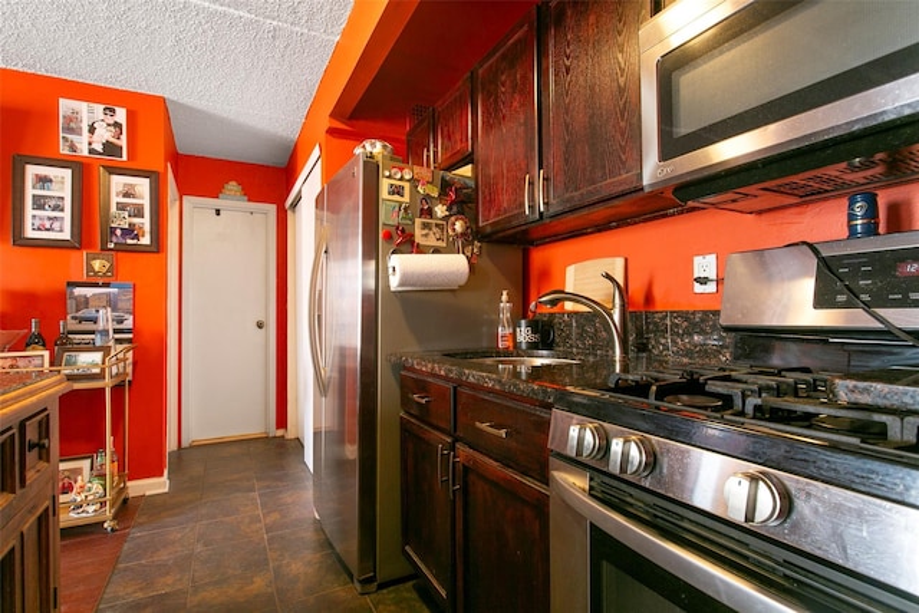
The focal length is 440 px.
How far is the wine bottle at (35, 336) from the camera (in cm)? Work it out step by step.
Edge pixels: (35, 317), (35, 350)
Real span ~ 17.8 cm
Apparent span = 350 - 317 = 33 px
Depth = focal length * real span / apparent span = 440 * 17.8 / 33 = 237.3 cm
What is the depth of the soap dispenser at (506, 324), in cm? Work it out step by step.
Edge pixels: (505, 289), (505, 350)
Real span ~ 26.6 cm
Apparent span = 350 - 289 = 61 px
Depth = focal length * real span / apparent span = 440 * 26.6 / 61 = 191.9 cm
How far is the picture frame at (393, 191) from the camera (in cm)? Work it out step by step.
Edge pixels: (381, 190), (410, 190)
Real span ~ 11.8 cm
Apparent span = 410 - 381 = 29 px
Depth = focal length * real span / apparent span = 440 * 11.8 / 29 = 179.0 cm
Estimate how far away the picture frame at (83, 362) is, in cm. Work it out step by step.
Edge pixels: (56, 354), (110, 354)
Real span ~ 28.6 cm
Apparent span = 110 - 56 = 54 px
Depth = focal length * real span / apparent span = 440 * 28.6 / 54 = 233.0 cm
